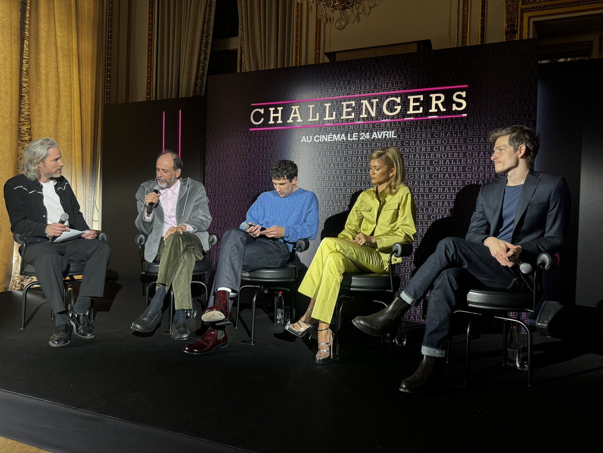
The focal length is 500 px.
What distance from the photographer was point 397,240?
9.90 ft

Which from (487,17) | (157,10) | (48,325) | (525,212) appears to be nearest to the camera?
(525,212)

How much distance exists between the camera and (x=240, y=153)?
4504 millimetres

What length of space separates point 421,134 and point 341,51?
6.46ft

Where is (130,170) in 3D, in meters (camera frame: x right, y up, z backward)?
(-1.94, 0.63, -5.65)

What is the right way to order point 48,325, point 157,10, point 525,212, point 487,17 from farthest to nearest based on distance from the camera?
point 157,10
point 487,17
point 48,325
point 525,212

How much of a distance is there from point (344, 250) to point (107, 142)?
4.00 m

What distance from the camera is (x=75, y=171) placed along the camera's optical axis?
5566 mm

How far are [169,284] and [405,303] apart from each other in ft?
5.24

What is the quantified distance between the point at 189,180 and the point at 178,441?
7.20 feet

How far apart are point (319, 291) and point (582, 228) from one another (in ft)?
7.28

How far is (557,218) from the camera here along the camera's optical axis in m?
2.50

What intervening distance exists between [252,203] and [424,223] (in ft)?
5.10

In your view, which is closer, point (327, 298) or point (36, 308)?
point (327, 298)

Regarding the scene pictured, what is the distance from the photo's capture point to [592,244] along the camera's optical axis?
367 centimetres

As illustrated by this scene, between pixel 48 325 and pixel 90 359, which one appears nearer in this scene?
pixel 90 359

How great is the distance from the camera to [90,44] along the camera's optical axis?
5754mm

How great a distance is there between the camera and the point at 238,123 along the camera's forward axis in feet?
14.8

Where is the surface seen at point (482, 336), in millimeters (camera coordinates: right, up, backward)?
(1277, -778, -3498)

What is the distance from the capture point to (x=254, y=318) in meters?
3.10

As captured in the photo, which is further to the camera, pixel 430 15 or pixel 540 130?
pixel 430 15

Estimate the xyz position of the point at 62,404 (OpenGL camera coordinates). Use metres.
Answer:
(-1.01, -0.75, -2.09)

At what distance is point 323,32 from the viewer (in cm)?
568
